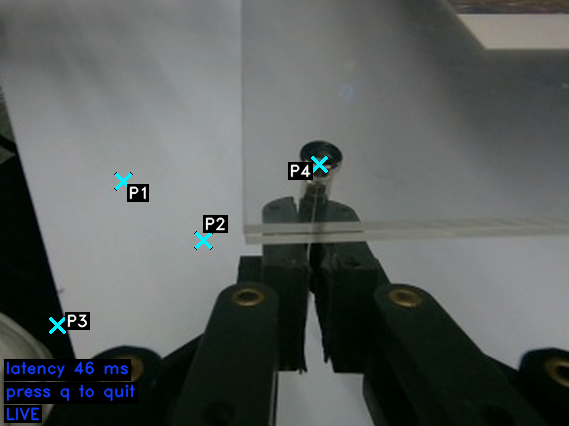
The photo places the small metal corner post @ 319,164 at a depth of 3 in.
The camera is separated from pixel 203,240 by 6 in.
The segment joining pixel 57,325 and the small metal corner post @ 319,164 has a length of 9 in.
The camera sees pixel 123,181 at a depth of 7 in.
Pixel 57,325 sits 9 in from the camera.
